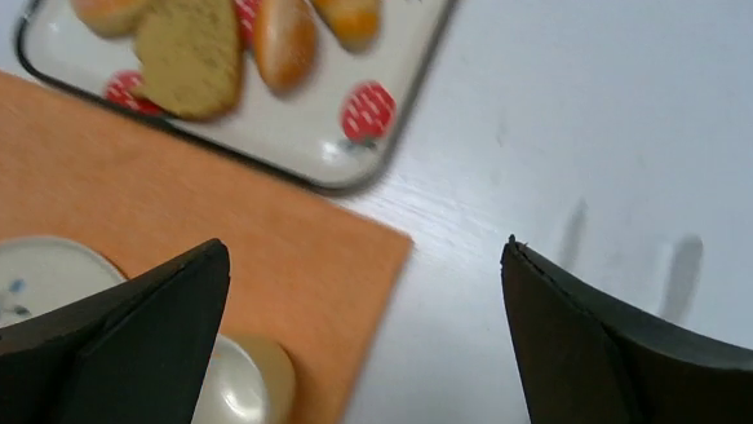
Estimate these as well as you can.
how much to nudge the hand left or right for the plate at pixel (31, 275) left 27.6 cm
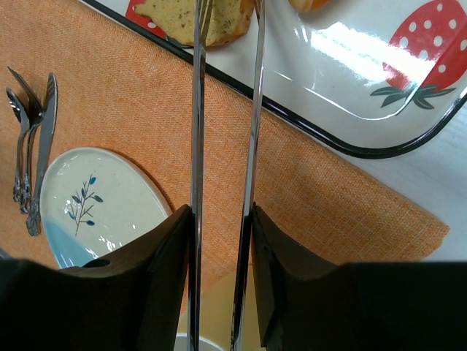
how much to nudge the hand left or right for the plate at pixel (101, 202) left 13.9 cm
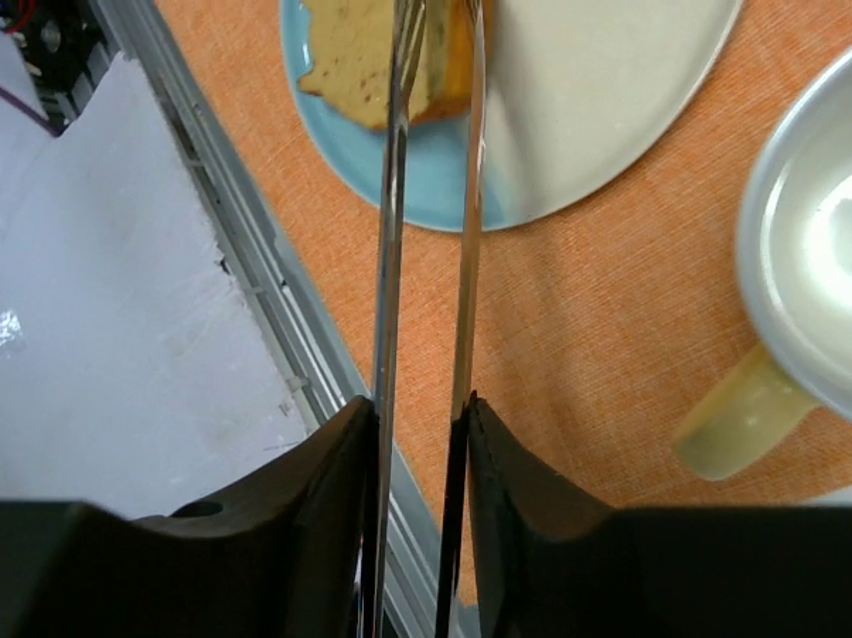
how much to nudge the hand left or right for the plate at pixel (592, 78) right 6.1 cm
